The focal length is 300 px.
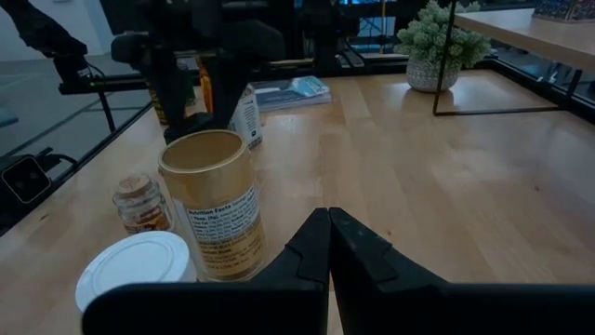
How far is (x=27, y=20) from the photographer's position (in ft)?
2.146

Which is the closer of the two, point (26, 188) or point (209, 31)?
point (209, 31)

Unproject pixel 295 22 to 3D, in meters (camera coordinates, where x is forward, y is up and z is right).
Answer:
(0.994, 0.483, -0.015)

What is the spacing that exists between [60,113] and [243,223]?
12.032 feet

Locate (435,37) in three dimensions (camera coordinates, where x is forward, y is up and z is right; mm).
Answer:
(492, 216, 224)

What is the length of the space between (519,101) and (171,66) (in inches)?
21.40

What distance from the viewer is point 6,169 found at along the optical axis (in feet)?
1.052

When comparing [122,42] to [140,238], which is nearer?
[140,238]

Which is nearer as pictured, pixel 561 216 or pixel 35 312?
pixel 35 312

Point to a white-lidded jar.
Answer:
(135, 270)

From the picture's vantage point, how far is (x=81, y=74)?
2.398 ft

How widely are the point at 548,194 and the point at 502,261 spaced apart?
12.1 centimetres

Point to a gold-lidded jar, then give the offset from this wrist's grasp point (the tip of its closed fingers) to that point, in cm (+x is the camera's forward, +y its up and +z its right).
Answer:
(209, 214), offset (8.6, -1.1, -6.9)

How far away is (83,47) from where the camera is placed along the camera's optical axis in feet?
2.458

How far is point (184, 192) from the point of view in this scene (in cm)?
18.7

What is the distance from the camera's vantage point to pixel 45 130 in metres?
2.617

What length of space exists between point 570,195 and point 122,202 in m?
0.433

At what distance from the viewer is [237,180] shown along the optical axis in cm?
19.5

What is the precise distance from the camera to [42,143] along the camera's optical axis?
7.894ft
